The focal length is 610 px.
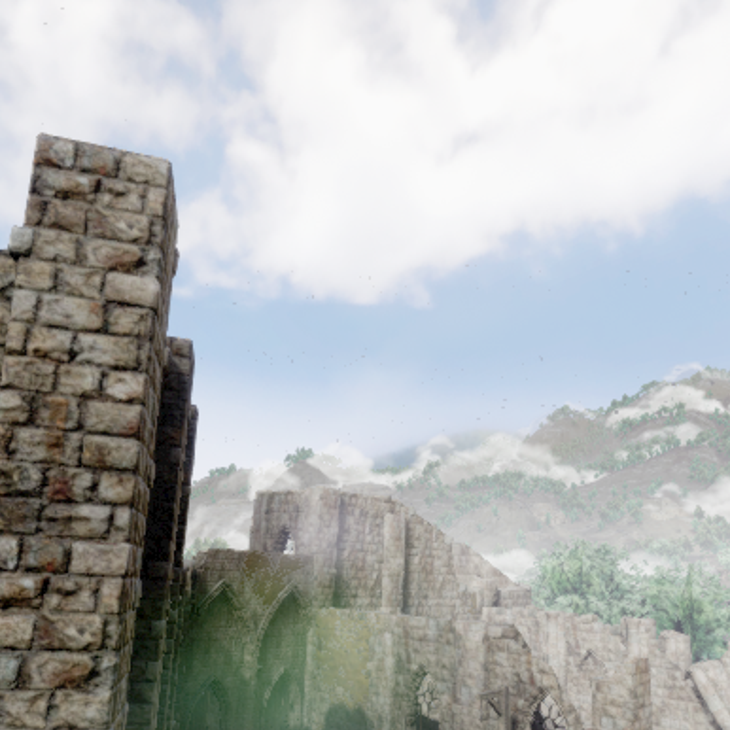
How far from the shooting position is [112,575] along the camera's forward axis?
5.34m

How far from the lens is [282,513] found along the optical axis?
32218 mm

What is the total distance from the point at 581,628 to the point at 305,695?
16.4m

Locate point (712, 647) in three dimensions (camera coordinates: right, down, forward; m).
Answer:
(22.02, 18.08, 36.55)

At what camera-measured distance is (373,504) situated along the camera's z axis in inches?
1290

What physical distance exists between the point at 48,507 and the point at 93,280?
2.26 m

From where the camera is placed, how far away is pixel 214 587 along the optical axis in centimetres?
2408

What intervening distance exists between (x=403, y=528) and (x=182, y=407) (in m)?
24.8

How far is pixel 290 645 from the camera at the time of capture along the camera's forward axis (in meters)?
26.8

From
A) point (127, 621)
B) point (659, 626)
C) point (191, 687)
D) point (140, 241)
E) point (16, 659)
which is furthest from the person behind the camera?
point (659, 626)

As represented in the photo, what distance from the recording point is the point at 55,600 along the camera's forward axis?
5.18 m

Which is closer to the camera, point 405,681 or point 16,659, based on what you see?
point 16,659

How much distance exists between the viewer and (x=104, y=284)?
20.2 feet

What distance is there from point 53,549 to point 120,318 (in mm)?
2304

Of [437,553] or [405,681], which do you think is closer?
[405,681]

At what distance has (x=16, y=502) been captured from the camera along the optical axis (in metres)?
5.35

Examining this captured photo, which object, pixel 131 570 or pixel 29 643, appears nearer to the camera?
pixel 29 643

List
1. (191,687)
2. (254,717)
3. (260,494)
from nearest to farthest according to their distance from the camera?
(191,687), (254,717), (260,494)

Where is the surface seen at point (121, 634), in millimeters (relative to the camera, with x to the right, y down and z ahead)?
(-2311, 2574, 5394)

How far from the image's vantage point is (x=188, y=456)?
14705mm

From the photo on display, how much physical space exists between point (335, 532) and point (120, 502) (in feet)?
83.9

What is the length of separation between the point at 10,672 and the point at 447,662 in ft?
67.5

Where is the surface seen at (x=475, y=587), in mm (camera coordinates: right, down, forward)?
(7166, 14587, 37703)
